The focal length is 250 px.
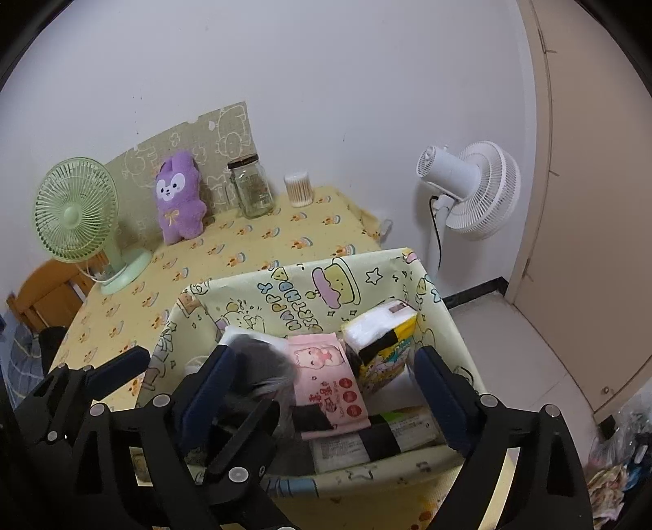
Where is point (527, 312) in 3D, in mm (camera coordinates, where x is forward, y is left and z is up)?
(968, -1044, -163)

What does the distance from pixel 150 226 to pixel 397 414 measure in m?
0.767

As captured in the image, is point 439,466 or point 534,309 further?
point 534,309

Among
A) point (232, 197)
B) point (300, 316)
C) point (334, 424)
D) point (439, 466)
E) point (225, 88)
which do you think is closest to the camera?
point (439, 466)

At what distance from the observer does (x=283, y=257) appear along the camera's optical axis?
392 mm

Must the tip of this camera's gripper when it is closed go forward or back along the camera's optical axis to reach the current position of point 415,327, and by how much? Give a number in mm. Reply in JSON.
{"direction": "forward", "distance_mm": 38}

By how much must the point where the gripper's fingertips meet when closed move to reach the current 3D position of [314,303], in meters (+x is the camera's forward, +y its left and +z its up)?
(0.076, 0.009, 0.018)

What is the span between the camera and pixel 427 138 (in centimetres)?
61.9

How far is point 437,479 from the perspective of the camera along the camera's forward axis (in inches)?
2.79

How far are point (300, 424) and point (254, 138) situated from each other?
629mm

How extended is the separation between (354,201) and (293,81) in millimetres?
384

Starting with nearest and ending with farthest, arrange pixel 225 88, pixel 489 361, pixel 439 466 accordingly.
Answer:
pixel 439 466, pixel 225 88, pixel 489 361

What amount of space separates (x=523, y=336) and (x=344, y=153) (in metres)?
1.159

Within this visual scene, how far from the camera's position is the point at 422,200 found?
745mm

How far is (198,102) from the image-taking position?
447mm

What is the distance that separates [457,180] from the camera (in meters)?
0.520

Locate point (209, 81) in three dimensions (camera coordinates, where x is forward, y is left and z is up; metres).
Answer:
(0.421, 0.280, 0.488)

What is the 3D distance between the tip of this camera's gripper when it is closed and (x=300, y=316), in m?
0.086

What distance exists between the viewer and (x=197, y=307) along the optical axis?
0.640 ft

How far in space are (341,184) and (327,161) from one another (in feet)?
0.252

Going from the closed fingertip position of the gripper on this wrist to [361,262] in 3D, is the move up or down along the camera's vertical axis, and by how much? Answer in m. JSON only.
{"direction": "up", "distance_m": 0.051}

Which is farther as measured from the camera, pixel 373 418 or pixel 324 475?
pixel 373 418

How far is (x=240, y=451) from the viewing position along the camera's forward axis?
0.244 feet

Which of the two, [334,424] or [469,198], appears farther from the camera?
[469,198]

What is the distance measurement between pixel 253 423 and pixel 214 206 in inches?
25.80

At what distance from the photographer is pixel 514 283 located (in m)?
1.028

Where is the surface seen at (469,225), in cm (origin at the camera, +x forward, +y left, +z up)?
(54.0, -36.2, 13.8)
